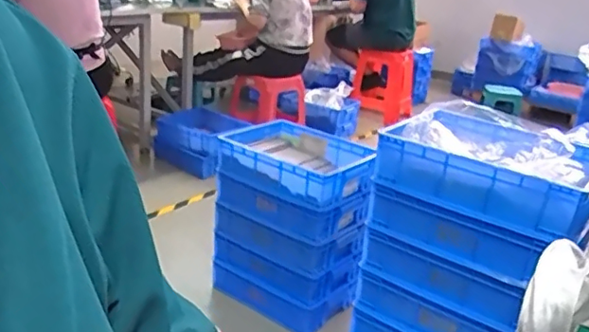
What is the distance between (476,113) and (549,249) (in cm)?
66.7

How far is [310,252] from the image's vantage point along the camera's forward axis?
4.872ft

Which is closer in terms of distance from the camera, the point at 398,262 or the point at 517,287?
the point at 517,287

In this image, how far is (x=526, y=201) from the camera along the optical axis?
96.5 cm

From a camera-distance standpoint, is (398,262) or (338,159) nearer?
(398,262)

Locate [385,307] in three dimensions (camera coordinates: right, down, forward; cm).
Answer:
(19.3, 29.9, 119.4)

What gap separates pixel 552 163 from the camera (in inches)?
40.99

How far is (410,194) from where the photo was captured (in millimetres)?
1094

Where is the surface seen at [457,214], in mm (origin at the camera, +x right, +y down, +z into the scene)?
(301, 90, 1042)

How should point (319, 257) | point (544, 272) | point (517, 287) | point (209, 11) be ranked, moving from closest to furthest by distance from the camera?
1. point (544, 272)
2. point (517, 287)
3. point (319, 257)
4. point (209, 11)

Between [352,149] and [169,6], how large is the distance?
4.372 ft

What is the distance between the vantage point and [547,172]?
3.435 ft

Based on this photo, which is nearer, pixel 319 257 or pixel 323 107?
pixel 319 257

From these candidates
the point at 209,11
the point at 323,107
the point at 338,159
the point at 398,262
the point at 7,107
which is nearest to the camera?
the point at 7,107

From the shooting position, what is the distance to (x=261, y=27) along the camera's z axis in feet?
7.994

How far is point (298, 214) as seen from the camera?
1474 millimetres

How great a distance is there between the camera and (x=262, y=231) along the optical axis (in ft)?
5.138

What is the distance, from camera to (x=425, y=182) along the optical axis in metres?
1.069

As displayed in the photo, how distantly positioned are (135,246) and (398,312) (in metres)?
0.992

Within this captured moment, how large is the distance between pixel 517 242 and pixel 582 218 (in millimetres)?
114

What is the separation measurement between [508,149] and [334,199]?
46.5 centimetres

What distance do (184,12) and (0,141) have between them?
93.11 inches

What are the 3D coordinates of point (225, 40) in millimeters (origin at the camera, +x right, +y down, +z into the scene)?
(-312, -569, 2564)
